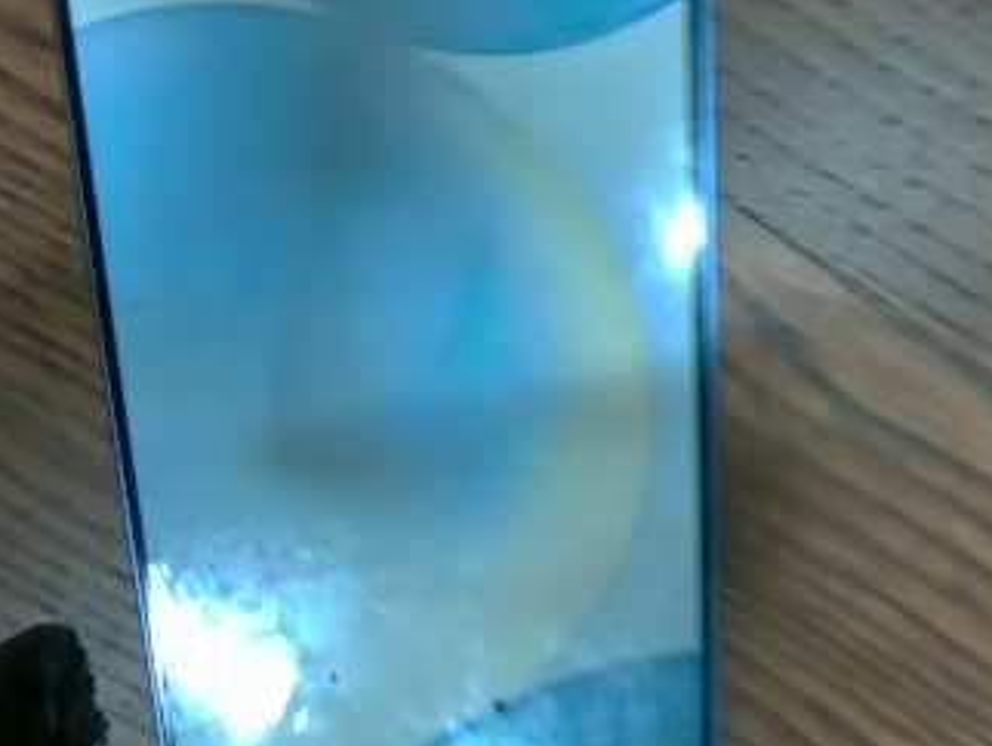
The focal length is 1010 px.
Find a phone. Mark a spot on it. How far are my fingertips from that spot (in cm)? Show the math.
Where the fingertips would meet: pixel (574, 686), depth ≈ 9.5 cm
Phone: pixel (386, 41), depth ≈ 11.5 cm
Ahead = object depth - fingertip depth = 11.5 - 9.5 = 2.0 cm
Right of the fingertips ≈ -2.2 cm
Down from the fingertips ≈ -6.7 cm
Straight-line distance = √(ahead² + right² + down²) = √(2.0² + (-2.2)² + (-6.7)²) = 7.3 cm
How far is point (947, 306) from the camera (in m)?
0.14
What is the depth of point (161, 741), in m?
0.13
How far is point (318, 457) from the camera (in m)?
0.12
